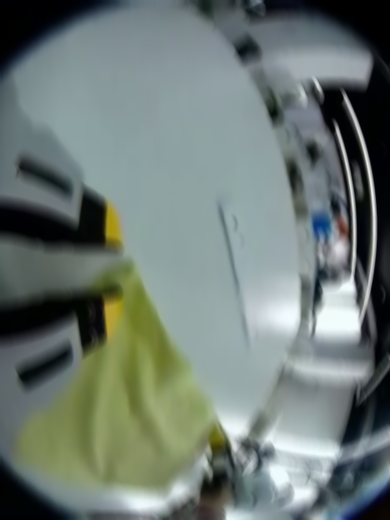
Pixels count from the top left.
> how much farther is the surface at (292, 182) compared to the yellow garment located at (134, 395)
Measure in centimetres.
330.9
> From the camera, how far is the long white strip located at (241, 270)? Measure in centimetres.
26.5
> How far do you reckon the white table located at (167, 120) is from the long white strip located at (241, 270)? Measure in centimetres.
22.9
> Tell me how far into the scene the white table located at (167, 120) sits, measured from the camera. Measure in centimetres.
14.9
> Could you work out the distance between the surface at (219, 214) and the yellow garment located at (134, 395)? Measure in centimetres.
22.2
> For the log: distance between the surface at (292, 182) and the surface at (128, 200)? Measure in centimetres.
440.6
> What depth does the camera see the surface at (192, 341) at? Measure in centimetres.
18.2
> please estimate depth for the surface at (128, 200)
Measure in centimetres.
12.6
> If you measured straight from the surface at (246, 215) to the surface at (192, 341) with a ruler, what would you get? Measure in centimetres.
21.1
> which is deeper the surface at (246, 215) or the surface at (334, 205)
surface at (334, 205)
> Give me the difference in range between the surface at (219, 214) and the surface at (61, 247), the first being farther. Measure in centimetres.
13.3
